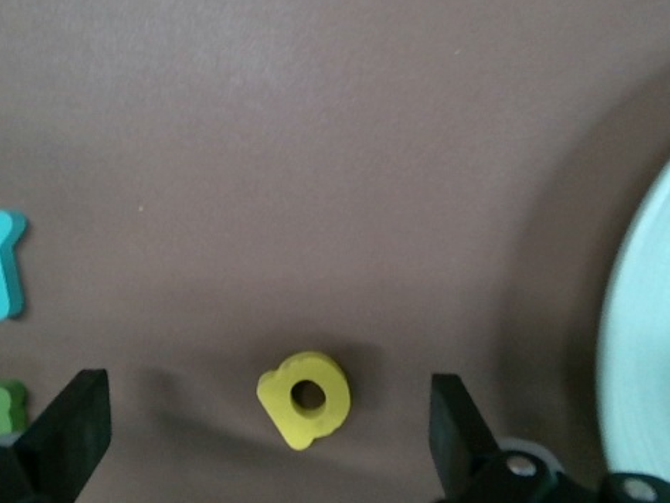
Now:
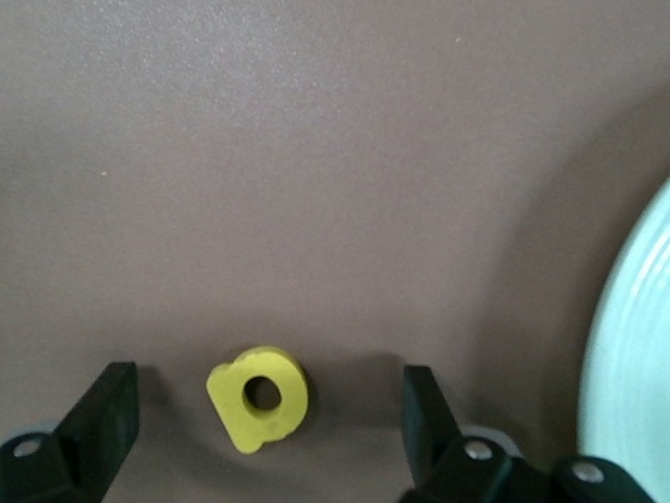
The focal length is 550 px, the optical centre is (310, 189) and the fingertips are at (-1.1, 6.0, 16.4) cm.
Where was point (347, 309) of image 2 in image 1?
[377, 311]
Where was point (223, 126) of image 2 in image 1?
[246, 154]
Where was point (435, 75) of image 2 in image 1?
[439, 86]
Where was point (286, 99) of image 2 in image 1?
[302, 123]
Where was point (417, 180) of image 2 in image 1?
[430, 187]
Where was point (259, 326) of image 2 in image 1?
[299, 333]
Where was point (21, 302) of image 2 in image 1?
[79, 333]
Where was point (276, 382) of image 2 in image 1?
[319, 384]
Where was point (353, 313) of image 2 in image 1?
[383, 314]
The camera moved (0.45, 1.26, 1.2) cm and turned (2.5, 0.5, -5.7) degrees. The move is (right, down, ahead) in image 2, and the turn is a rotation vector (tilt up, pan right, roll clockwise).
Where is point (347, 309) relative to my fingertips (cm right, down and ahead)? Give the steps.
In image 1: (377, 311)
Lens distortion: small
With the camera's turn undone = (377, 311) rotated by (-2.5, -0.5, 5.7) degrees = (359, 342)
Shift in y = 342 - 309 = 33 px
Pixels from centre = 342 - 189 = 153 px
Depth = (focal length * move down - pixels from centre * move ahead) / shift = (550 * 1.26 - 153 * 1.2) / 33 = (693 - 183.6) / 33 = 509.4 / 33 = 15.4 cm
Right of the camera = (x - centre x) * depth / focal length = (347 - 310) * 15.4 / 550 = 1.0 cm
Down from the camera = (y - centre y) * depth / focal length = (309 - 189) * 15.4 / 550 = 3.4 cm
Offset = (right, down, depth) - fingertips = (1.0, 3.4, 15.4) - (-1.1, 6.0, 16.4) = (2.1, -2.6, -1.0) cm
Between the fingers? no
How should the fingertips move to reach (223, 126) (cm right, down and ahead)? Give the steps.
In image 1: (246, 154)
Lens distortion: small
With the camera's turn undone = (246, 154) rotated by (-2.5, -0.5, 5.7) degrees = (244, 172)
Shift in y = 172 - 126 = 46 px
Pixels from centre = 172 - 189 = -17 px
Depth = (focal length * move down - pixels from centre * move ahead) / shift = (550 * 1.26 - (-17) * 1.2) / 46 = (693 - (-20.4)) / 46 = 713.4 / 46 = 15.5 cm
Right of the camera = (x - centre x) * depth / focal length = (223 - 310) * 15.5 / 550 = -2.5 cm
Down from the camera = (y - centre y) * depth / focal length = (126 - 189) * 15.5 / 550 = -1.8 cm
Offset = (right, down, depth) - fingertips = (-2.5, -1.8, 15.5) - (-1.1, 6.0, 16.4) = (-1.4, -7.8, -0.9) cm
Between the fingers? no
